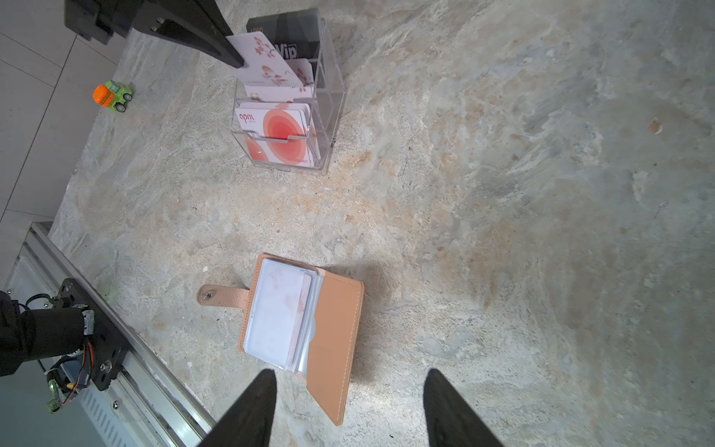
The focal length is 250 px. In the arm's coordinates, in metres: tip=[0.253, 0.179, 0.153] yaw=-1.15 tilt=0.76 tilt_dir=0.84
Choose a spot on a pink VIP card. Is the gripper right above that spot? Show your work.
Pink VIP card: at (266, 70)
Where the gripper would land: (405, 332)
Gap right in the image ≈ -0.107 m
Gap up in the image ≈ 0.222 m
Image right, in the arm's axes = (cos(yaw), sin(yaw)) = (cos(-1.15), sin(-1.15)) = (0.408, -0.913)
Image up, in the arm's axes = (-sin(yaw), cos(yaw)) = (0.913, 0.408)
Move = gap right × image right + gap up × image up = -0.107 × (0.408, -0.913) + 0.222 × (0.913, 0.408) = (0.159, 0.188) m
Goal = tip + move = (0.253, 0.179) + (0.159, 0.188) = (0.412, 0.367) m
Length of the move = √(0.159² + 0.188²) = 0.246 m
Lined up (within 0.02 m)? 0.246 ≥ 0.02, so no
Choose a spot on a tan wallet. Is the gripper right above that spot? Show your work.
Tan wallet: at (339, 306)
Where the gripper would land: (405, 332)
Gap right in the image ≈ -0.051 m
Gap up in the image ≈ 0.022 m
Image right, in the arm's axes = (cos(yaw), sin(yaw)) = (cos(-1.15), sin(-1.15)) = (0.408, -0.913)
Image up, in the arm's axes = (-sin(yaw), cos(yaw)) = (0.913, 0.408)
Move = gap right × image right + gap up × image up = -0.051 × (0.408, -0.913) + 0.022 × (0.913, 0.408) = (-0.001, 0.056) m
Goal = tip + move = (0.253, 0.179) + (-0.001, 0.056) = (0.252, 0.235) m
Length of the move = √((-0.001)² + 0.056²) = 0.056 m
Lined up (within 0.02 m)? 0.056 ≥ 0.02, so no
